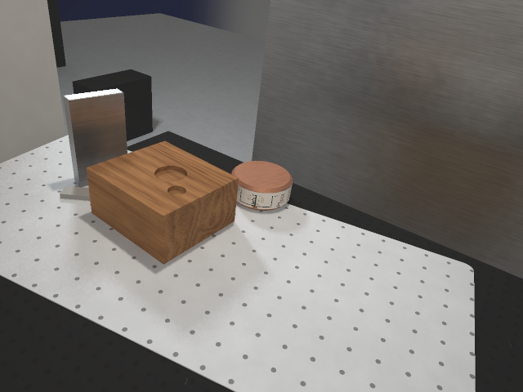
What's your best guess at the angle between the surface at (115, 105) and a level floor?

90 deg

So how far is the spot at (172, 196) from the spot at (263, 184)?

14.2 cm

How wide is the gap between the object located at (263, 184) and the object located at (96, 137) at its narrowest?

14.8 cm

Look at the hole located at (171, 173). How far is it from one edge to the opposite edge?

3.8 cm

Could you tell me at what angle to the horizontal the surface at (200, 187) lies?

0 deg

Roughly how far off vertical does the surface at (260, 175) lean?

90 deg

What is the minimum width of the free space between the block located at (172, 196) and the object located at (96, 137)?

4.8 cm

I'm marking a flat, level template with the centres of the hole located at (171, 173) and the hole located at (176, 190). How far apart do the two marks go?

3.8 cm

